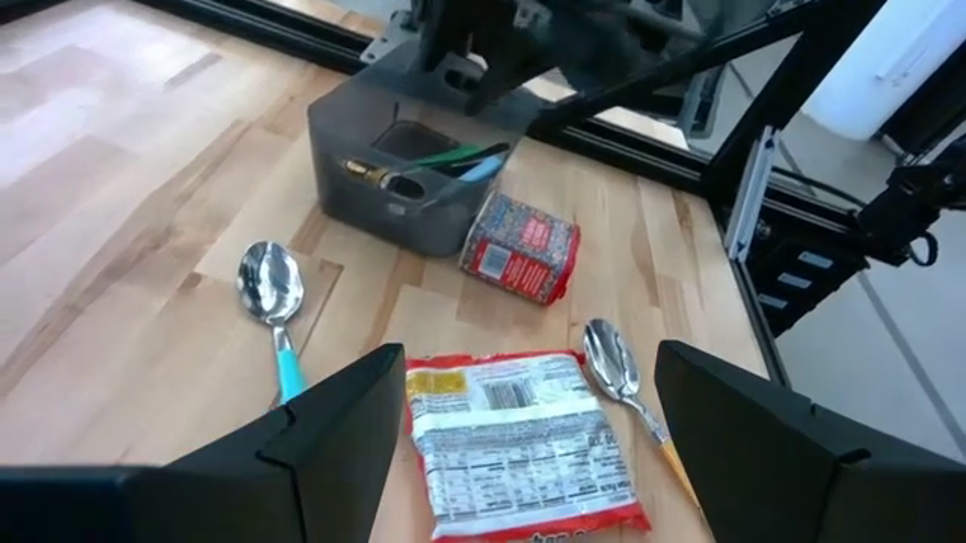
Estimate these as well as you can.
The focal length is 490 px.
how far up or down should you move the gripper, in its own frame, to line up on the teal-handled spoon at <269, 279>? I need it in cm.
5.3 cm down.
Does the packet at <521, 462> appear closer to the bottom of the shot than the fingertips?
Yes.
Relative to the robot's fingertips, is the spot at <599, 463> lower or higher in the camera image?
Lower.
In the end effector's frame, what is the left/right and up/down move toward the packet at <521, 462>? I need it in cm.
0.8 cm right; 13.0 cm down.
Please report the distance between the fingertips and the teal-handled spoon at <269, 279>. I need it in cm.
25.0 cm.
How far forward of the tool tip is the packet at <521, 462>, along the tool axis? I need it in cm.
11.7 cm.
